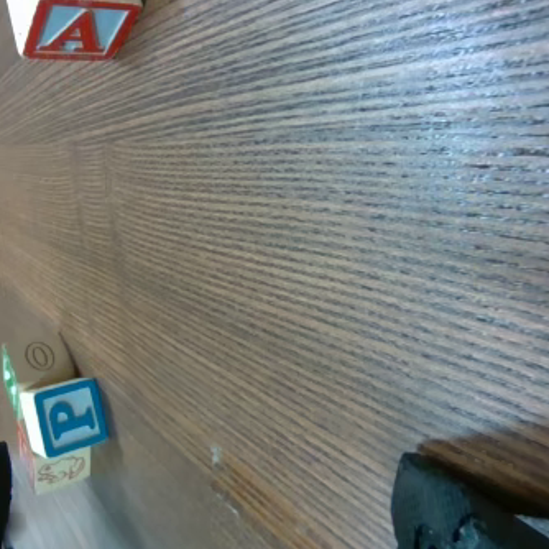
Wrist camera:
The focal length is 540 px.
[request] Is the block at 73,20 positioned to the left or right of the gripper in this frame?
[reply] Left.
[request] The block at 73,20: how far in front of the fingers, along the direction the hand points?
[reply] Approximately 90 mm.
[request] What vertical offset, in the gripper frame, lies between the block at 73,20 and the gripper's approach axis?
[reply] 76 mm up.
